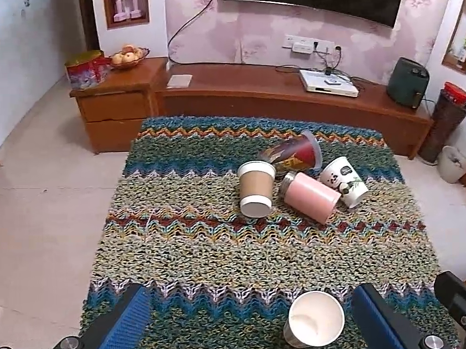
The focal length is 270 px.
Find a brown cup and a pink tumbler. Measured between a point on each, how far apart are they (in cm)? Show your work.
Brown cup: pixel (255, 188), depth ≈ 45.8 cm
Pink tumbler: pixel (312, 196), depth ≈ 46.3 cm
Gap across the image ≈ 9.9 cm
Depth gap = 46.3 - 45.8 = 0.5 cm
Total distance = √(gap across the image² + depth gap²) = √(9.9² + 0.5²) = 9.9 cm
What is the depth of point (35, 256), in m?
1.060
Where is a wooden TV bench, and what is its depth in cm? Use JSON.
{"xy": [283, 94], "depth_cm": 136.2}
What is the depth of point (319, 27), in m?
1.356
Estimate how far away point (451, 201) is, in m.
1.486
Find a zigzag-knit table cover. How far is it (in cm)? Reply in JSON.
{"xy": [203, 244], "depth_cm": 45.4}
